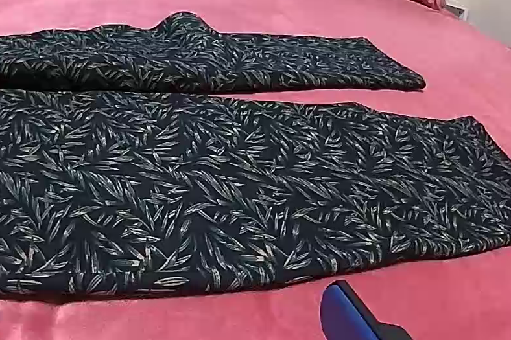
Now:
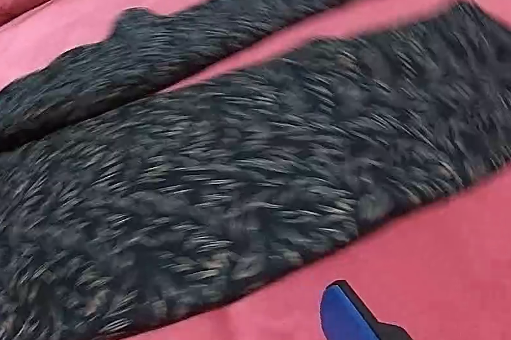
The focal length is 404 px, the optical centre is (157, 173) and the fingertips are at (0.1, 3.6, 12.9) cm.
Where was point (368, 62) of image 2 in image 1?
[397, 138]
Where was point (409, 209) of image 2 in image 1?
[414, 257]
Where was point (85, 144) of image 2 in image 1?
[133, 112]
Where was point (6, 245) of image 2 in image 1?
[37, 178]
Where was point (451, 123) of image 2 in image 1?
[452, 207]
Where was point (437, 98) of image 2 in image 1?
[444, 184]
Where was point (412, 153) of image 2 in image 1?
[422, 218]
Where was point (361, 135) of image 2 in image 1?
[385, 189]
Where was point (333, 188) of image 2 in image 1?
[363, 221]
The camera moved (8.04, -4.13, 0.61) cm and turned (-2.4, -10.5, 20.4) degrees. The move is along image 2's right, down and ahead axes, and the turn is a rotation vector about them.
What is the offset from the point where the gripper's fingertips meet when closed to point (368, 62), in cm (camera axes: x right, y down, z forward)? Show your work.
Match in image 1: (397, 138)
Lens distortion: too large to triangulate
Estimated depth: about 25.7 cm
Right of the camera: about 15.4 cm
Down from the camera: about -8.1 cm
Offset = (right, down, depth) - fingertips = (15.4, -8.1, 25.7) - (0.1, 3.6, 12.9) = (15.3, -11.7, 12.8) cm
Between the fingers? no
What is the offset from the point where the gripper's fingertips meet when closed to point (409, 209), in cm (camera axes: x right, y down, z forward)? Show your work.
Match in image 1: (414, 257)
Lens distortion: too large to triangulate
Estimated depth: about 17.7 cm
Right of the camera: about 12.9 cm
Down from the camera: about 1.8 cm
Offset = (right, down, depth) - fingertips = (12.9, 1.8, 17.7) - (0.1, 3.6, 12.9) = (12.8, -1.8, 4.8) cm
Between the fingers? no
